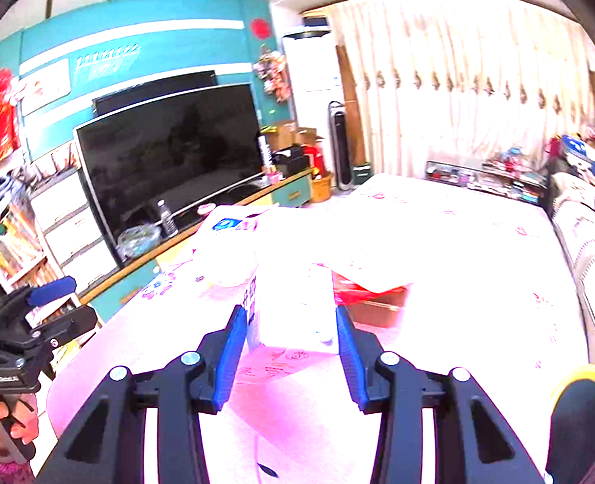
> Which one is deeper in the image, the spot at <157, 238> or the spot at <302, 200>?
I think the spot at <302, 200>.
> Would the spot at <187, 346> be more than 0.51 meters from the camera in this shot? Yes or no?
No
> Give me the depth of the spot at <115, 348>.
0.256 meters, roughly.
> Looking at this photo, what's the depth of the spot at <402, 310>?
The depth is 0.260 meters.
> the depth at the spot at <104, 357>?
Approximately 0.240 meters.
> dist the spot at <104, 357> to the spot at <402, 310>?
Best guess: 0.403 meters.
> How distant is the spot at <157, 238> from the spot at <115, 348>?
Just about 1.233 meters.
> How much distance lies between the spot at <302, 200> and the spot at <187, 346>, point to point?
I get 2.017 meters.
